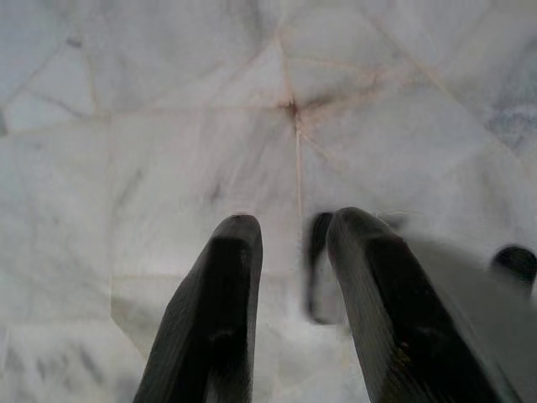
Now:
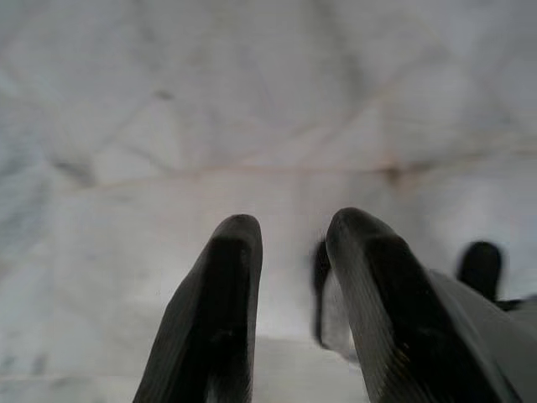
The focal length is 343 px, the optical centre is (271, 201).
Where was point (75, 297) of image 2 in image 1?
out of view
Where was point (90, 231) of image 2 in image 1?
[3, 180]
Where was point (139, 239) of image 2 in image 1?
[52, 185]
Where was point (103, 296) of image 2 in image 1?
[18, 244]
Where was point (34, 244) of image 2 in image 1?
out of view
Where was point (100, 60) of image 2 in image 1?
[10, 10]
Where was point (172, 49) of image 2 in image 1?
out of view
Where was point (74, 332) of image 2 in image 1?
out of view
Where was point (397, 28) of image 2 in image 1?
out of view
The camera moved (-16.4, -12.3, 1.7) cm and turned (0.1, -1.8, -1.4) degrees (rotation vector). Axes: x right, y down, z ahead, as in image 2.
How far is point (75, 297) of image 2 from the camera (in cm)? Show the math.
Same point in image 1: out of view, so can't triangulate
Depth by eye: about 73.8 cm
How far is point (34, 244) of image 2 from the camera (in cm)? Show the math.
Same point in image 1: out of view, so can't triangulate
Depth by eye: about 75.2 cm
